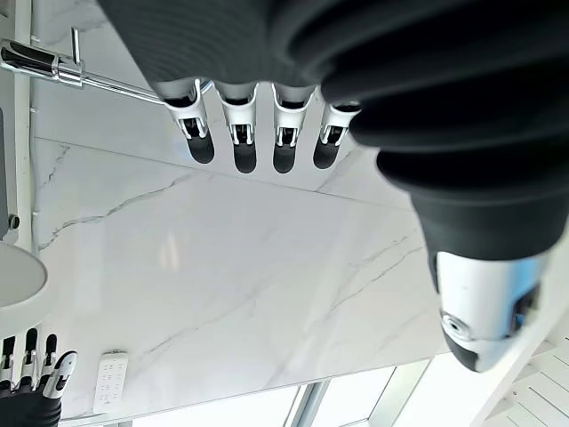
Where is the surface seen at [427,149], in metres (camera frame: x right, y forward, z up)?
(0.034, 0.069, 0.020)

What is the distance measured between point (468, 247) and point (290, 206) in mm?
587

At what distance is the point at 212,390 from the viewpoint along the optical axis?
79.4cm

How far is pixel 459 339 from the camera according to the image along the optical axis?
0.128 m

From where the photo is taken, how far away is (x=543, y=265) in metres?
0.090

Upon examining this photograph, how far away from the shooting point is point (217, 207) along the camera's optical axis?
600 millimetres

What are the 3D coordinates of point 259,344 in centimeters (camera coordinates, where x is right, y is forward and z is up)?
(-9.0, 79.7, -33.0)

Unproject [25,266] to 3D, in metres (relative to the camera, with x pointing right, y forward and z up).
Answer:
(-0.299, 0.313, -0.042)

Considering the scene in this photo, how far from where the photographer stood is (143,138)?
1.626ft

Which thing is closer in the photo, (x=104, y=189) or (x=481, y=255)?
(x=481, y=255)

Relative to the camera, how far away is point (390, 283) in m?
0.914

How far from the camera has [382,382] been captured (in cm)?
155.3

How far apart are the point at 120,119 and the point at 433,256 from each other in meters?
0.536

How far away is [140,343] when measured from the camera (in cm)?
64.9

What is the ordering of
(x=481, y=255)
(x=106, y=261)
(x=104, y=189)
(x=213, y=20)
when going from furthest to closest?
(x=106, y=261)
(x=104, y=189)
(x=481, y=255)
(x=213, y=20)

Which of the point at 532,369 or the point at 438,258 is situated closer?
the point at 438,258

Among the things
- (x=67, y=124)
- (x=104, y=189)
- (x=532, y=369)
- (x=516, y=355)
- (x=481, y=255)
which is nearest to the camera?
(x=481, y=255)

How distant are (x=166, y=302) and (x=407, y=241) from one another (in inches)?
27.55

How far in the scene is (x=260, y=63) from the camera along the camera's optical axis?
0.071 meters

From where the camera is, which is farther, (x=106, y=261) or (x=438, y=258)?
(x=106, y=261)

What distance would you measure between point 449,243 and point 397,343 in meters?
1.118

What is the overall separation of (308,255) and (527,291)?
65.2 centimetres

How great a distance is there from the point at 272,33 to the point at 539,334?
1.581m
